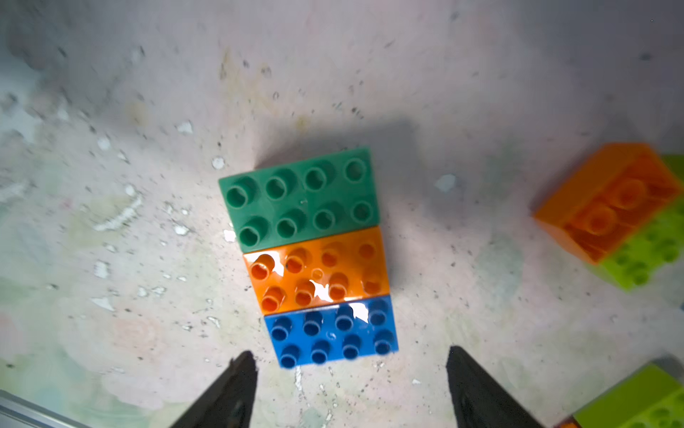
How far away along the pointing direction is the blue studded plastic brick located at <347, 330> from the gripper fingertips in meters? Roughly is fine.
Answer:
0.02
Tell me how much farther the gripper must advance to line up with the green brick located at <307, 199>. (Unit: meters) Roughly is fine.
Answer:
0.03
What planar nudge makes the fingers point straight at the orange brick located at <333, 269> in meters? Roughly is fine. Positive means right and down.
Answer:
-0.01, -0.02
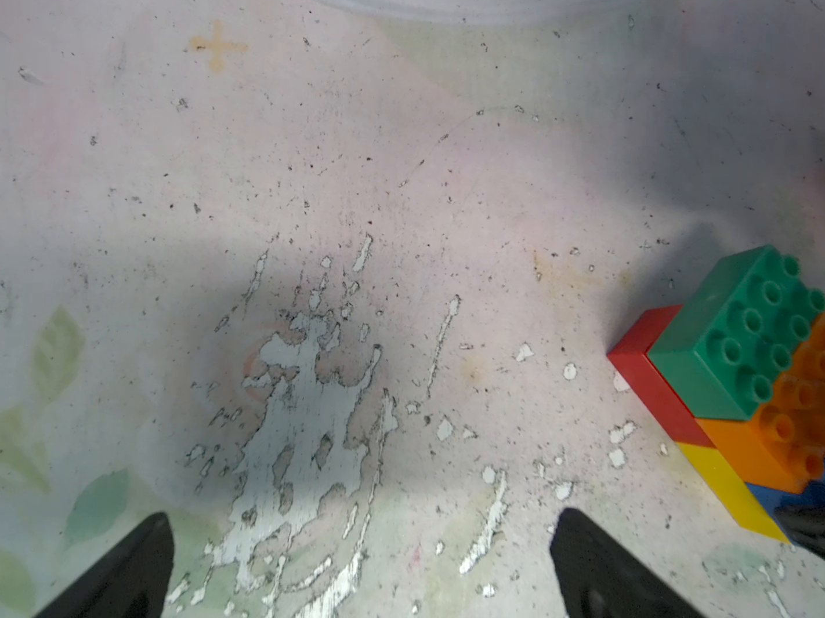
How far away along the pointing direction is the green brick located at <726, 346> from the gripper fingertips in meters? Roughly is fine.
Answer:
0.06
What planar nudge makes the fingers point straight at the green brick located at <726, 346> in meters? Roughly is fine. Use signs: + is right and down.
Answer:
0.13, -0.01
